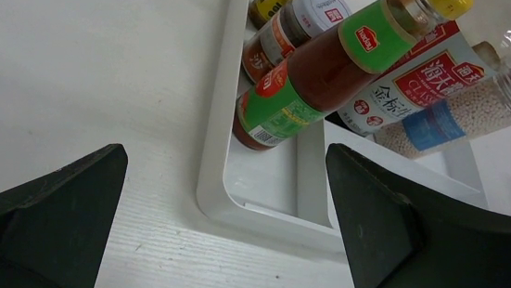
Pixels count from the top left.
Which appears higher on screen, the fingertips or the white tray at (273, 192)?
the fingertips
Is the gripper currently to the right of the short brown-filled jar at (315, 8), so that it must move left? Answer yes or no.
no
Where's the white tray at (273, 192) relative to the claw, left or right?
right
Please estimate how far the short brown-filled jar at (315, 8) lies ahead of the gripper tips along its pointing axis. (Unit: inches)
6.4 in
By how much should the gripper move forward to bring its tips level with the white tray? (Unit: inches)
2.4 in
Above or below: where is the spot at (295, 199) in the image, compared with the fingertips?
below
